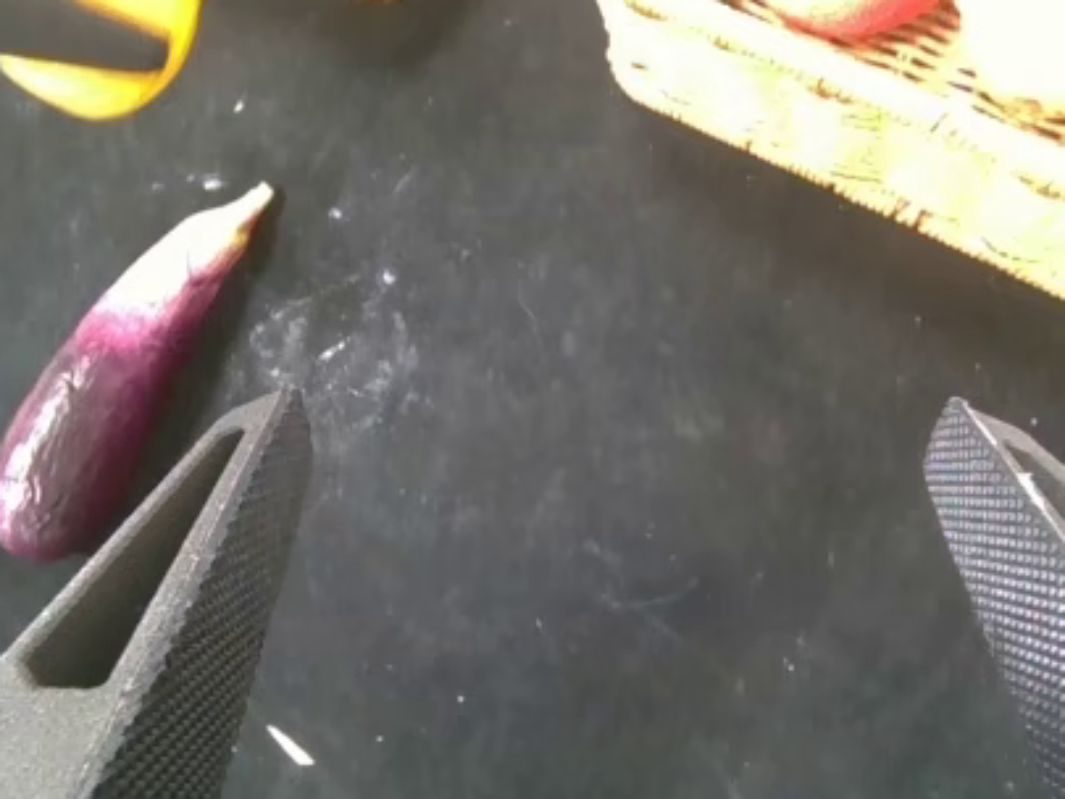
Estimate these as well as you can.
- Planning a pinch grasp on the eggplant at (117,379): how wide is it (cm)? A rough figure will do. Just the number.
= 4
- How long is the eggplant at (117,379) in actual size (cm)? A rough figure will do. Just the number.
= 15
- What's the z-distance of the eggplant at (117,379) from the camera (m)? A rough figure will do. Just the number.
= 0.33
